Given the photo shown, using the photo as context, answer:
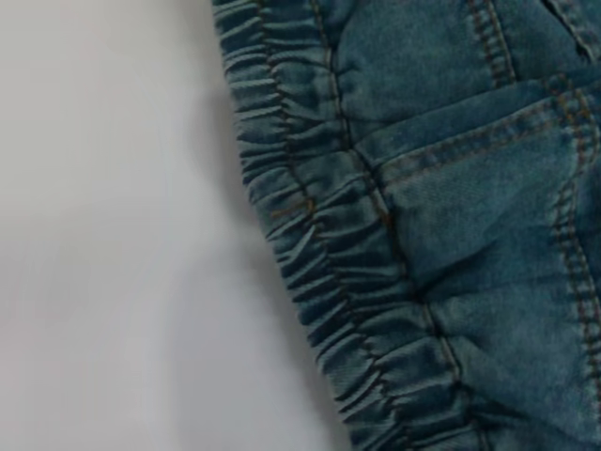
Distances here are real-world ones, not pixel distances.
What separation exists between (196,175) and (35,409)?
4.18 inches

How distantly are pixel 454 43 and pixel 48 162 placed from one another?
173 mm

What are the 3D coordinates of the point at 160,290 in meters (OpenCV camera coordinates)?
(-0.052, 0.024, 0.223)

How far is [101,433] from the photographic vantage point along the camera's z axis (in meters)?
0.21

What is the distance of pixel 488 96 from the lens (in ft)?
0.75

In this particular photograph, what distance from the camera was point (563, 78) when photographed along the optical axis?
22.5 centimetres

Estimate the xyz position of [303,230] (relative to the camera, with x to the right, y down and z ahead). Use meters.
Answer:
(0.004, 0.001, 0.222)

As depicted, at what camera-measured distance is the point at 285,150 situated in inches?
9.08

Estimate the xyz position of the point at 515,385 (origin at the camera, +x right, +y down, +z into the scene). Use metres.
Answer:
(0.083, 0.060, 0.218)

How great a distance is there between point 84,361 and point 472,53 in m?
0.20

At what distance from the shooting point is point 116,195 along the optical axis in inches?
9.05

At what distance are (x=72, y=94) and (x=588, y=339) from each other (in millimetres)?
231

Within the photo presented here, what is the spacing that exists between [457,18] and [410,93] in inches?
1.58

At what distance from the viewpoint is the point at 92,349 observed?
8.56 inches

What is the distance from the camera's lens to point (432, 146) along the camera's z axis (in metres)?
0.22

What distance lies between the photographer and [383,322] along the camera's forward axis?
220mm

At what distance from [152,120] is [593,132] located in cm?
17.3

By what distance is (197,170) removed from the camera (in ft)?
0.77
